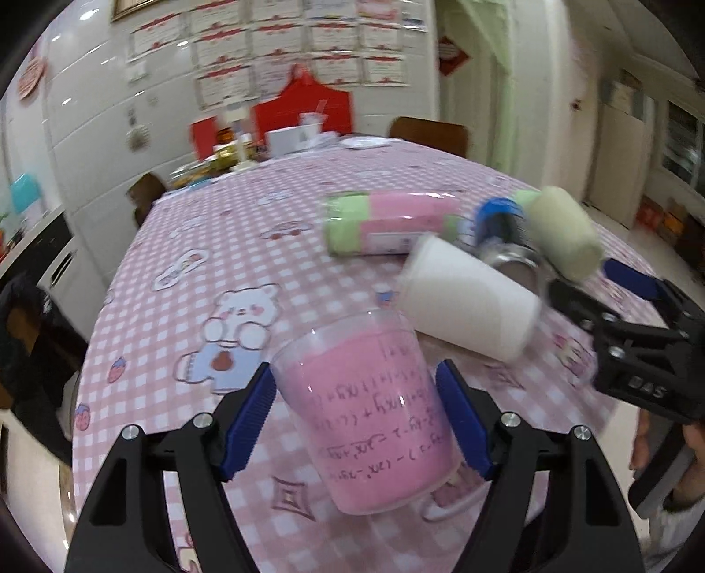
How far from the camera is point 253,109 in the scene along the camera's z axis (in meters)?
0.89

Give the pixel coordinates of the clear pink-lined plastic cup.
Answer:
[368,410]

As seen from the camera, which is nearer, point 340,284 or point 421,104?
point 340,284

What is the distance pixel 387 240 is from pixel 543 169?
2.24 m

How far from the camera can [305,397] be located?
0.308 ft

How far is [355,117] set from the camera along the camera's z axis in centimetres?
120.7

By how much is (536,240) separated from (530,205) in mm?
45

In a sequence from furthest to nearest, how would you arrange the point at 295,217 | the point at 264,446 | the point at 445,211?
the point at 295,217, the point at 445,211, the point at 264,446

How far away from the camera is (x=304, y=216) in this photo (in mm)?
383

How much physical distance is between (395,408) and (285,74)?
1.39 meters

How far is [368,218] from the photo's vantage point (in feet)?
0.81

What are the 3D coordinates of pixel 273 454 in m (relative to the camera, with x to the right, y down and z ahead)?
(-0.049, 0.097, 0.139)

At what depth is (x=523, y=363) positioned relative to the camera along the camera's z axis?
17.3 centimetres

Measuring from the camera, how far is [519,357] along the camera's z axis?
0.18 m

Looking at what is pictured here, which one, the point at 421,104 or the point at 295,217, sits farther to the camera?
the point at 421,104

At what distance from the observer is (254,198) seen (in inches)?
18.81

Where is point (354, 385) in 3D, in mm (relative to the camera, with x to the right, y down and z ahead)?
(0, 31, 90)

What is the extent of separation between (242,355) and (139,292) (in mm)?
213
